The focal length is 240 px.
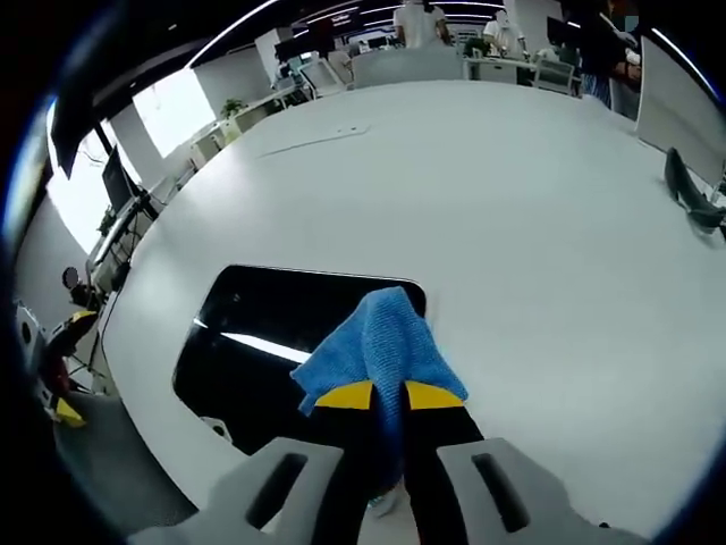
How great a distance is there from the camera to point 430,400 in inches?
3.46

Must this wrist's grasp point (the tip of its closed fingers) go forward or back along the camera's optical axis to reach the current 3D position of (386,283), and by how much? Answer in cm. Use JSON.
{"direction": "forward", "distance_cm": 4.7}

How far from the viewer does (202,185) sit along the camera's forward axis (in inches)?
20.44

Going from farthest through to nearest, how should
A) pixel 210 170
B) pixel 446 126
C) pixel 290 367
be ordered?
1. pixel 210 170
2. pixel 446 126
3. pixel 290 367

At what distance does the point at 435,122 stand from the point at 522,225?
0.307 m

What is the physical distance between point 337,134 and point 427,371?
466 mm

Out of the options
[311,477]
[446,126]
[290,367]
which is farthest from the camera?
[446,126]

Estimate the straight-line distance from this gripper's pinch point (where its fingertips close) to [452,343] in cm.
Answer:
4.3

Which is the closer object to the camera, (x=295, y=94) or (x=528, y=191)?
(x=528, y=191)

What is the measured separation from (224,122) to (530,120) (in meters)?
3.771

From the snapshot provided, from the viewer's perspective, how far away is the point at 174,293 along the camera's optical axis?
25.0 cm

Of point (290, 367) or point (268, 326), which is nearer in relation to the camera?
point (290, 367)

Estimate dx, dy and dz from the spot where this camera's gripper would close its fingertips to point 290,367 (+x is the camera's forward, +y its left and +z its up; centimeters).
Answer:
(2.3, 7.0, -0.8)

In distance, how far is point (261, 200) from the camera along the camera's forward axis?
12.58 inches

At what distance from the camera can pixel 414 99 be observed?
515 millimetres

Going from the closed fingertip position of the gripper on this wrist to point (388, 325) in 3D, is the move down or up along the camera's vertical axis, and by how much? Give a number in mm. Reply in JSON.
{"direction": "up", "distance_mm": 31}

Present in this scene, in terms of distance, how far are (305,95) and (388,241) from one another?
3.919 m

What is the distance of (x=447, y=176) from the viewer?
0.822 feet

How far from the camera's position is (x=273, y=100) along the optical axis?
8.902 feet

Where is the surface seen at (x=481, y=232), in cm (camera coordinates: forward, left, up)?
(19.1, -9.3, 3.9)

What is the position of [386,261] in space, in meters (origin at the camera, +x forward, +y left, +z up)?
(0.193, -0.009, 0.012)

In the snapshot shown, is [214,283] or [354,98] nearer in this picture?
[214,283]

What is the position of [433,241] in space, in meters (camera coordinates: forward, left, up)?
(0.196, -0.050, 0.030)

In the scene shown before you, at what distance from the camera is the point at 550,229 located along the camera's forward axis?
6.93 inches

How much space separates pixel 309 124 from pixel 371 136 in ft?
1.009

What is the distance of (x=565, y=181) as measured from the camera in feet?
0.698

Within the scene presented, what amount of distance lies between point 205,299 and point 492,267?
0.929 ft
